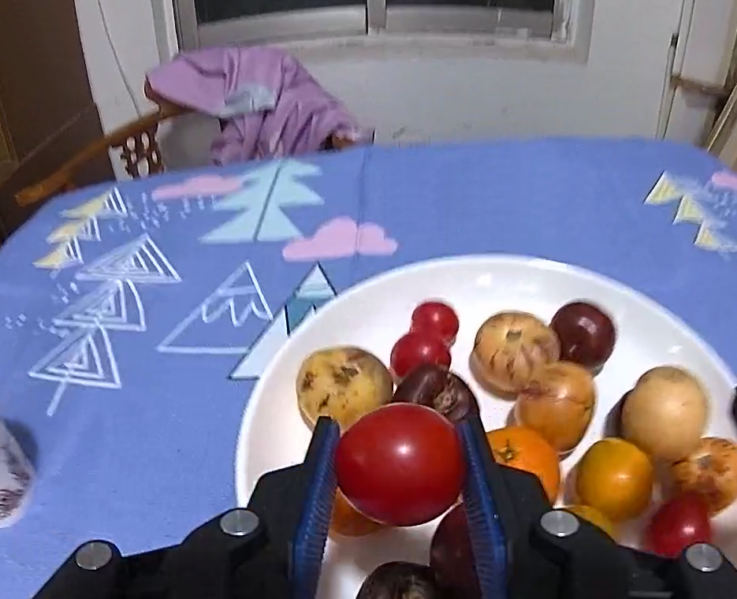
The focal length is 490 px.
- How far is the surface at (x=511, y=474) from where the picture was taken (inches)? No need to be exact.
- The camera is 4 in from the surface at (x=511, y=474).
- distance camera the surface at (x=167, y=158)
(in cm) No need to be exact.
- Roughly 123 cm from the viewpoint.
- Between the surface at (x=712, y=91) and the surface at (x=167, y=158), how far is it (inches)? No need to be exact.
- Estimated: 64 in.
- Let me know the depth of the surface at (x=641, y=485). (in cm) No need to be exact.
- Around 17 cm.
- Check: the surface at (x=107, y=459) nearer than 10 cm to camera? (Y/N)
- N
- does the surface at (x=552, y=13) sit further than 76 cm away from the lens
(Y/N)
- Y
